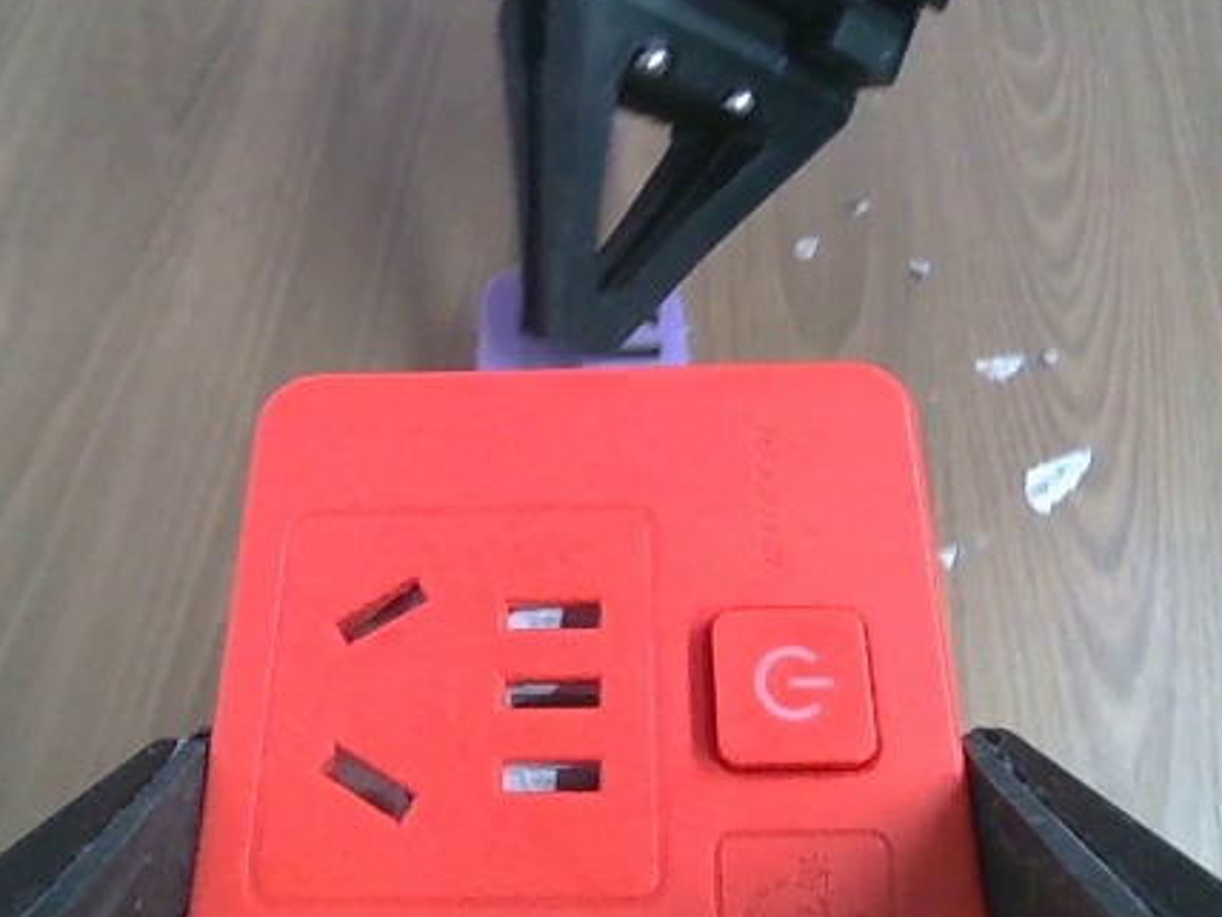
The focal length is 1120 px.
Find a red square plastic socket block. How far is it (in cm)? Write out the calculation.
Location: (586, 758)
Edges: (218, 722), (957, 722)
Span in the image = 957 - 218 = 739 px
Real span ≈ 5.7 cm
Distance from the camera = focal length × real span / span in the image = 1120 × 5.7 / 739 = 8.6 cm
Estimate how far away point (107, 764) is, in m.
0.24
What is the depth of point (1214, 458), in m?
0.28
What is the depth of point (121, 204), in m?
0.32
